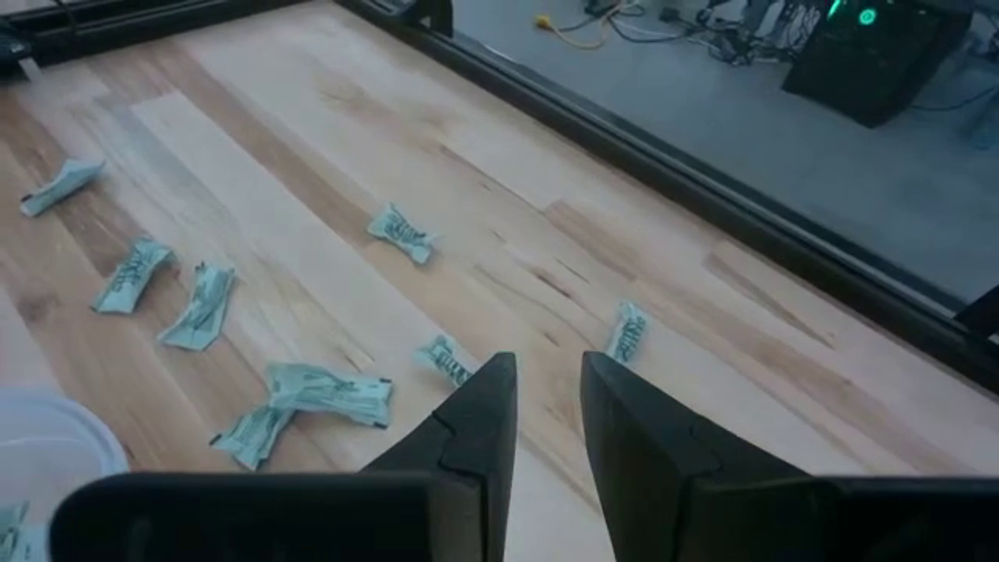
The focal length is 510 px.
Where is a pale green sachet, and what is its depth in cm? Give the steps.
Location: (195, 328)
Edge pixels: (182, 347), (224, 270)
Span in pixels = √((224 - 182)² + (347 - 270)²) = 88 px
Real span ≈ 5.2 cm
Depth = focal length × real span / span in pixels = 510 × 5.2 / 88 = 30.1 cm
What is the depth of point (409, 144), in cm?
43.8
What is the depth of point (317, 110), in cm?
45.7
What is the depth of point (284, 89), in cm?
47.4
